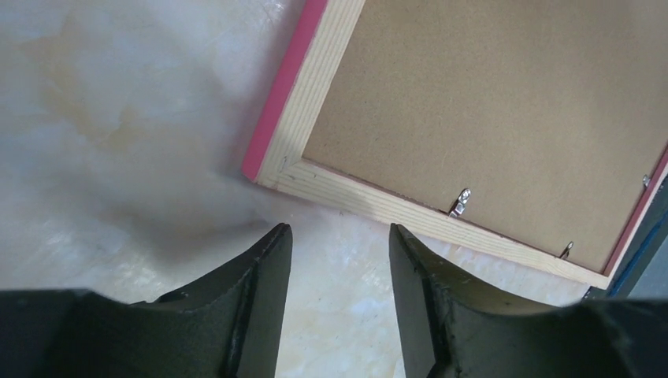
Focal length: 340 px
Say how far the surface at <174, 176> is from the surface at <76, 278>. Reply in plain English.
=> A string stretched from the surface at <174, 176> to the surface at <76, 278> would measure 1.9 in.
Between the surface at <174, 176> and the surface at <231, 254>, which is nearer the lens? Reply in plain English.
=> Comparing the surface at <231, 254> and the surface at <174, 176>, the smaller distance from the camera belongs to the surface at <174, 176>.
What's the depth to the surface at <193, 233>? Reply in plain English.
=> The estimated depth of the surface at <193, 233> from the camera is 5.4 in.
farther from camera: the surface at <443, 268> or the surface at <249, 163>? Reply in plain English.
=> Comparing the surface at <443, 268> with the surface at <249, 163>, the object at greater depth is the surface at <249, 163>.
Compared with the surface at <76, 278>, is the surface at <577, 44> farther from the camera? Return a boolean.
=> True
